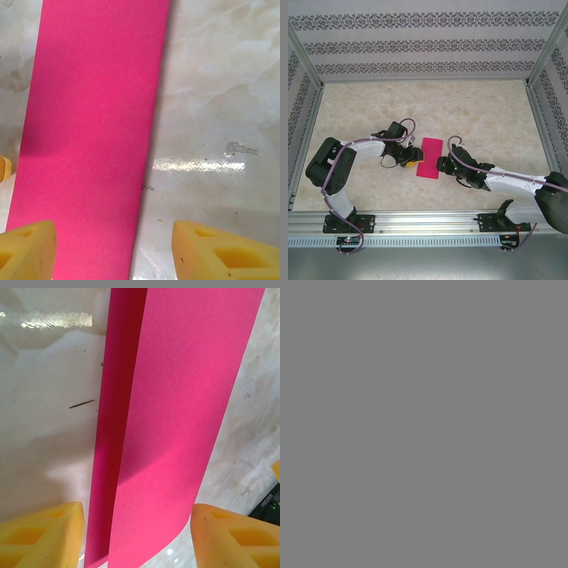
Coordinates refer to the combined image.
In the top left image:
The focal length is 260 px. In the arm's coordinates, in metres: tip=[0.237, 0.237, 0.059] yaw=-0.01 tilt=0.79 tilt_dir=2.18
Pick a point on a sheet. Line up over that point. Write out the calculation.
Sheet: pixel (94, 121)
Where the gripper would land: (161, 215)
Offset right in the image ≈ -0.041 m
Offset up in the image ≈ 0.056 m
Image right, in the arm's axes = (cos(yaw), sin(yaw)) = (cos(-0.01), sin(-0.01)) = (1.000, -0.010)
Image up, in the arm's axes = (-sin(yaw), cos(yaw)) = (0.010, 1.000)
Move = offset right · image right + offset up · image up = -0.041 · (1.000, -0.010) + 0.056 · (0.010, 1.000) = (-0.040, 0.056) m
New position = tip + move = (0.237, 0.237) + (-0.040, 0.056) = (0.197, 0.293) m
Distance to move = √((-0.040)² + 0.056²) = 0.069 m
Lined up to begin with (within 0.02 m)? 0.069 ≥ 0.02, so no
